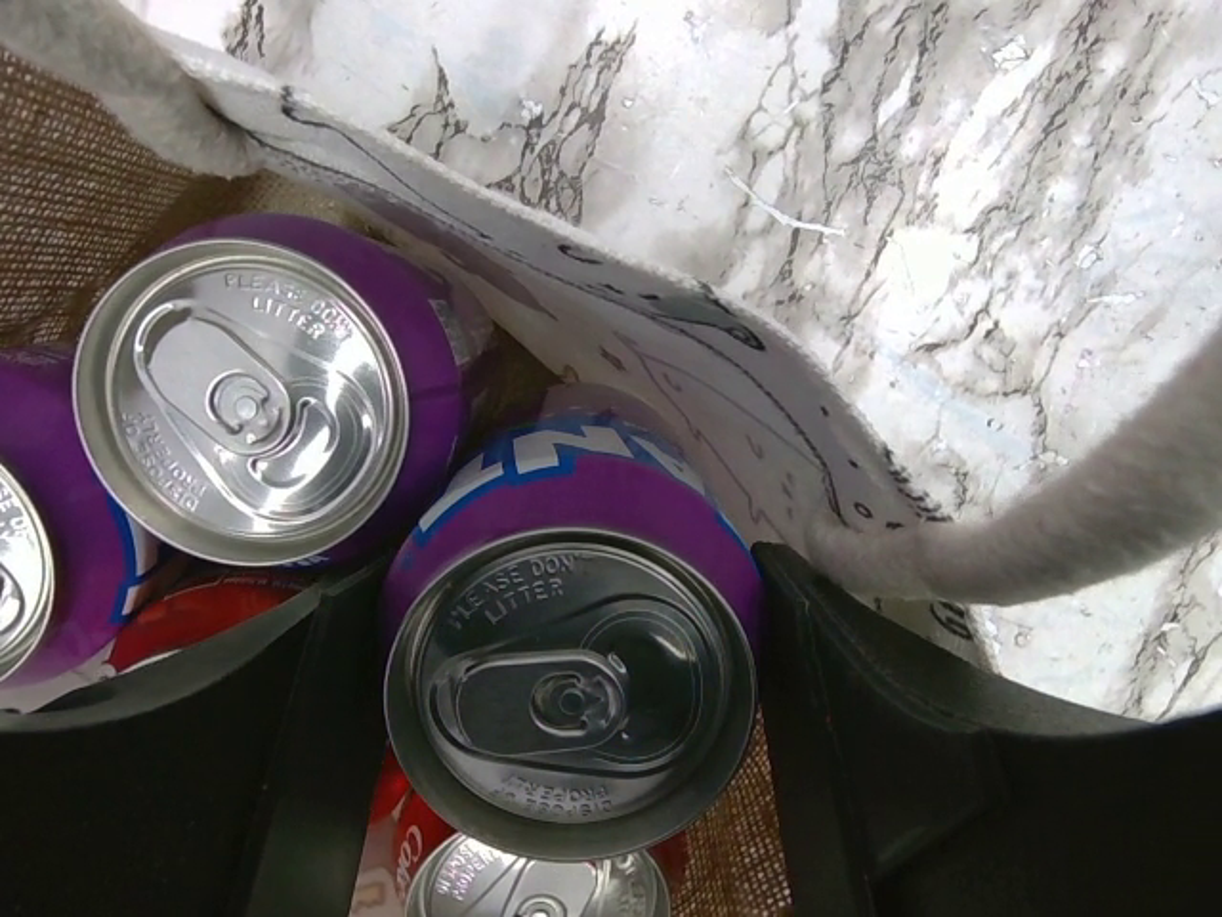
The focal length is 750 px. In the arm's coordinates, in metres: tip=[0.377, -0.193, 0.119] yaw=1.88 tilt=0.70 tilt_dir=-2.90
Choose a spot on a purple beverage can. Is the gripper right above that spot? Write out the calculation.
Purple beverage can: at (571, 696)
Going straight down, the gripper lands at: (581, 561)
Offset right in the picture ~ -0.002 m
Offset up in the picture ~ -0.004 m
Picture right, in the arm's axes = (cos(yaw), sin(yaw)) = (cos(1.88), sin(1.88)) = (-0.304, 0.953)
Picture up, in the arm's axes = (-sin(yaw), cos(yaw)) = (-0.953, -0.304)
Move = offset right * picture right + offset up * picture up = -0.002 * (-0.304, 0.953) + (-0.004) * (-0.953, -0.304) = (0.004, -0.001) m
New position = tip + move = (0.377, -0.193) + (0.004, -0.001) = (0.381, -0.194) m
Distance to move = sqrt(0.004**2 + (-0.001)**2) = 0.004 m
Lined up (within 0.02 m)? 0.004 < 0.02, so yes
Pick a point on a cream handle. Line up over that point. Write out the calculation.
Cream handle: at (1070, 520)
Going straight down, the gripper lands at: (581, 561)
Offset right in the picture ~ 0.043 m
Offset up in the picture ~ 0.028 m
Picture right, in the arm's axes = (cos(yaw), sin(yaw)) = (cos(1.88), sin(1.88)) = (-0.304, 0.953)
Picture up, in the arm's axes = (-sin(yaw), cos(yaw)) = (-0.953, -0.304)
Move = offset right * picture right + offset up * picture up = 0.043 * (-0.304, 0.953) + 0.028 * (-0.953, -0.304) = (-0.040, 0.032) m
New position = tip + move = (0.377, -0.193) + (-0.040, 0.032) = (0.337, -0.161) m
Distance to move = sqrt((-0.040)**2 + 0.032**2) = 0.051 m
Lined up before the move (within 0.02 m)? 0.051 >= 0.02, so no
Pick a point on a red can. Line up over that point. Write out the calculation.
Red can: at (539, 889)
Going straight down, the gripper lands at: (581, 561)
Offset right in the picture ~ -0.009 m
Offset up in the picture ~ -0.065 m
Picture right, in the arm's axes = (cos(yaw), sin(yaw)) = (cos(1.88), sin(1.88)) = (-0.304, 0.953)
Picture up, in the arm's axes = (-sin(yaw), cos(yaw)) = (-0.953, -0.304)
Move = offset right * picture right + offset up * picture up = -0.009 * (-0.304, 0.953) + (-0.065) * (-0.953, -0.304) = (0.065, 0.011) m
New position = tip + move = (0.377, -0.193) + (0.065, 0.011) = (0.442, -0.182) m
Distance to move = sqrt(0.065**2 + 0.011**2) = 0.066 m
Lined up before the move (within 0.02 m)? 0.066 >= 0.02, so no
